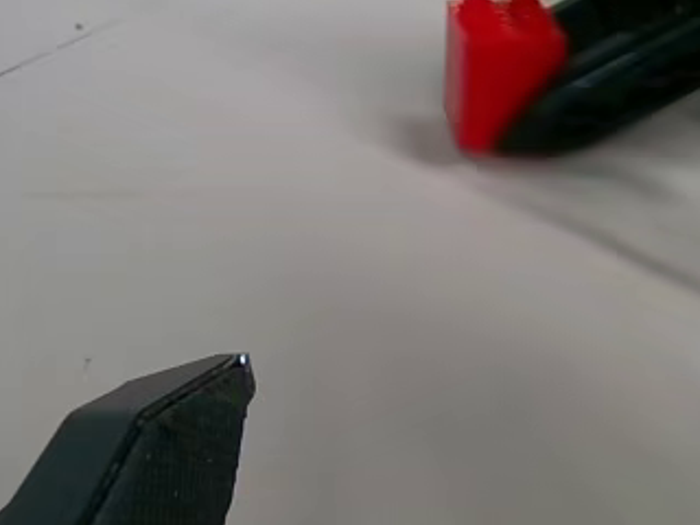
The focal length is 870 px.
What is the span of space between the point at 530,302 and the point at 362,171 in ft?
0.253

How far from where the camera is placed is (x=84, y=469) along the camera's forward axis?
72mm

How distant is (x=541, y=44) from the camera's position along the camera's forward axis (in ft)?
0.844

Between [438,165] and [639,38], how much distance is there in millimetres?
72

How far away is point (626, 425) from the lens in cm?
19.1

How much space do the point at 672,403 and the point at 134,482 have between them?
0.156 metres

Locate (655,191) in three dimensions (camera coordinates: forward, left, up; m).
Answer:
(0.261, -0.095, 0.022)

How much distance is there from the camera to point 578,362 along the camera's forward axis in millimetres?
209

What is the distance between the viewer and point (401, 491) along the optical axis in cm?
17.8

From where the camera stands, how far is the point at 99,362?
21.8 cm

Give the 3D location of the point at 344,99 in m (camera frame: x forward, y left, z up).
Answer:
(0.312, 0.001, 0.057)

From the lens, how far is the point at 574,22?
0.272m

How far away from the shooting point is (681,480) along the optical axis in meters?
0.176

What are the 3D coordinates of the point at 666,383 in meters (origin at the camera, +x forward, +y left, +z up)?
(0.201, -0.077, -0.029)

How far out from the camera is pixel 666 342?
212 millimetres
